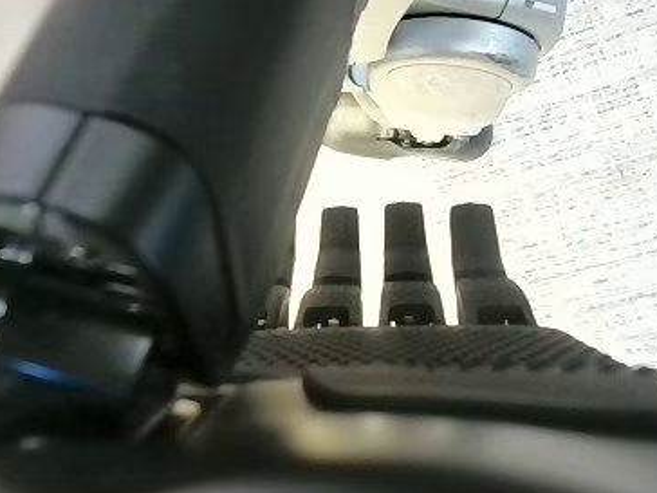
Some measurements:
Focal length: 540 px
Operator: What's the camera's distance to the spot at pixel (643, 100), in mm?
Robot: 561 mm
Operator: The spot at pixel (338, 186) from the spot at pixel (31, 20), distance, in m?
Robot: 0.365 m
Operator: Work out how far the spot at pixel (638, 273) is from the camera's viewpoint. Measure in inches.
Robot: 22.8 in
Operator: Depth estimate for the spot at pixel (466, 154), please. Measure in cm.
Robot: 60.0 cm
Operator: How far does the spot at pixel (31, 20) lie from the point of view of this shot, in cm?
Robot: 36.1 cm
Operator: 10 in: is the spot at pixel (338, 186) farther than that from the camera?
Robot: yes
